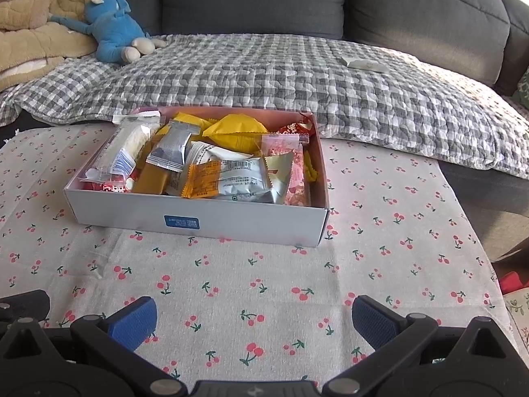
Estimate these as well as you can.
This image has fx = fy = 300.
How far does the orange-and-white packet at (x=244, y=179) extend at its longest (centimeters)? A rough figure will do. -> 7
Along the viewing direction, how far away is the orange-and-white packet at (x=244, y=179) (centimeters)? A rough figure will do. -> 24
